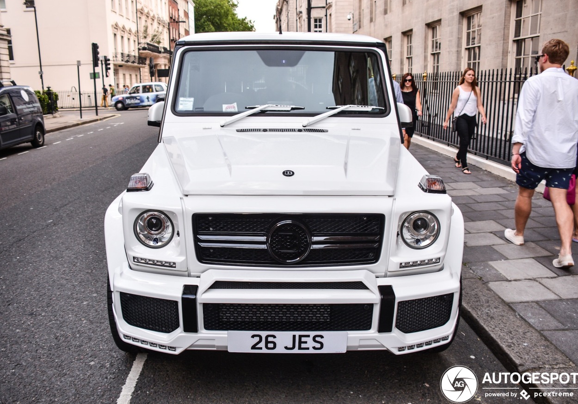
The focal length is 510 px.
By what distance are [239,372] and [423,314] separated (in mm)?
1168

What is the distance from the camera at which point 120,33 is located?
48936 millimetres

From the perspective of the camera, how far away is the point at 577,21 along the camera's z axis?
33.2 feet

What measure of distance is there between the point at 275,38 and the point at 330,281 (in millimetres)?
2183

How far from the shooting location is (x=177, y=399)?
2788mm

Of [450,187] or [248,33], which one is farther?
[450,187]

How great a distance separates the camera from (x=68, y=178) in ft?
31.9

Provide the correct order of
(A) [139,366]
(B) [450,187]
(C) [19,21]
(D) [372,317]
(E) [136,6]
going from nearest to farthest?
(D) [372,317] → (A) [139,366] → (B) [450,187] → (C) [19,21] → (E) [136,6]

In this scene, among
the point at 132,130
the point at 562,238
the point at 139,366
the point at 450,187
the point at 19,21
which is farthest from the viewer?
the point at 19,21

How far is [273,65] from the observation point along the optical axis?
3.87m

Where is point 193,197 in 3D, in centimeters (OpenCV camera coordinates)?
(-48, -2, 260)

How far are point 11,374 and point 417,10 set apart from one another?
1967 centimetres

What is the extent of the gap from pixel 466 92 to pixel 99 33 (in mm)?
42191

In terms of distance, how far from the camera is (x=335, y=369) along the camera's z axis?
3.11 meters

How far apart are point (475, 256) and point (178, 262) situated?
10.6 ft

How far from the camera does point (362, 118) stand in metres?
3.75

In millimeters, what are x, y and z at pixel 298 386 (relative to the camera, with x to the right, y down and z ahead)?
(52, 1053, 2919)

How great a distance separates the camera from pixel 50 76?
45.1 metres

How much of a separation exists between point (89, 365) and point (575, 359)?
2.93 metres

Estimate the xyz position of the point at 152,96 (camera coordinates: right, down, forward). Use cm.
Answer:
(-979, -758, 3681)

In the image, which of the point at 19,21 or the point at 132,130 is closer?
the point at 132,130

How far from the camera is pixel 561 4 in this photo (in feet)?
34.2

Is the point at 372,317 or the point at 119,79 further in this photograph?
the point at 119,79
